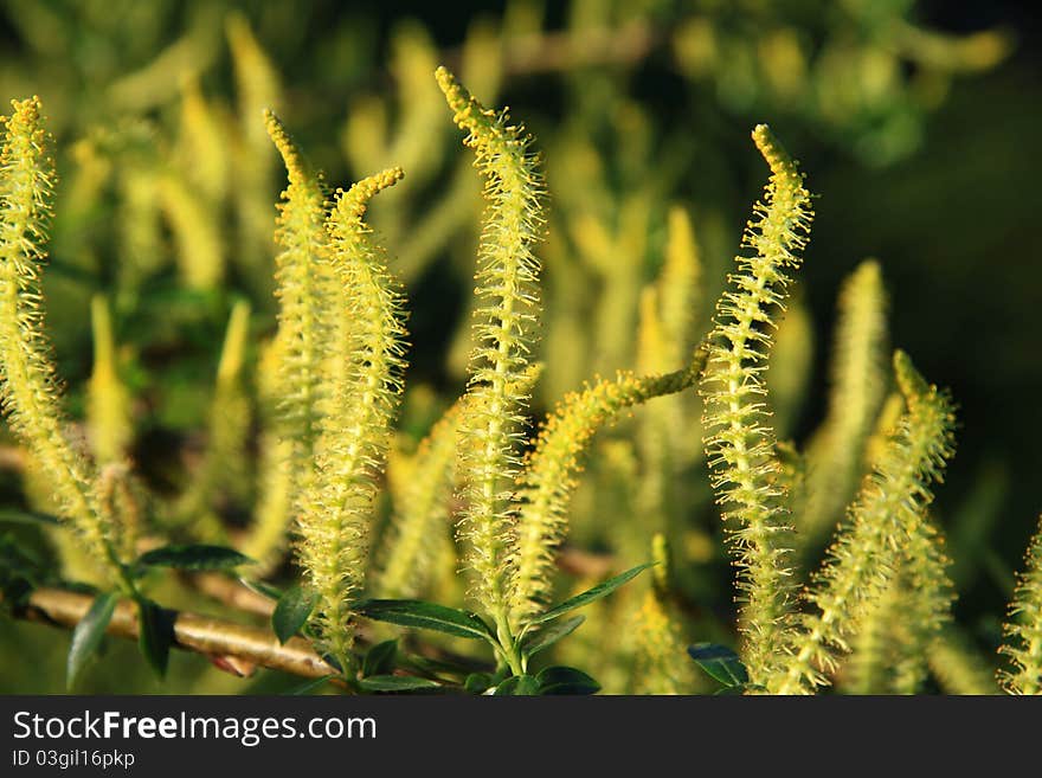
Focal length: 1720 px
The span of the green catkin at (497, 342) along its longest direction is 4.9 centimetres.
